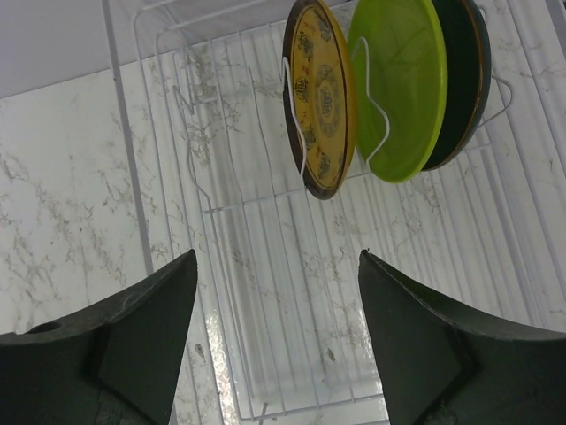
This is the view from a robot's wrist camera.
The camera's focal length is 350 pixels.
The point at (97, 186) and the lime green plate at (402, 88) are 0.32 m apart.
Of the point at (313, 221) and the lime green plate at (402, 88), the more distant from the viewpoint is the point at (313, 221).
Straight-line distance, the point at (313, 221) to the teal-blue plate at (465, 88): 0.17 m.
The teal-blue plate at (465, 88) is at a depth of 0.21 m.
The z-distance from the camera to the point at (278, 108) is 0.36 m.
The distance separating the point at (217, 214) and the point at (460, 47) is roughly 0.25 m.
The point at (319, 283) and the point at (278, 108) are 0.18 m apart.
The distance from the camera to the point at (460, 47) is 0.21 m.
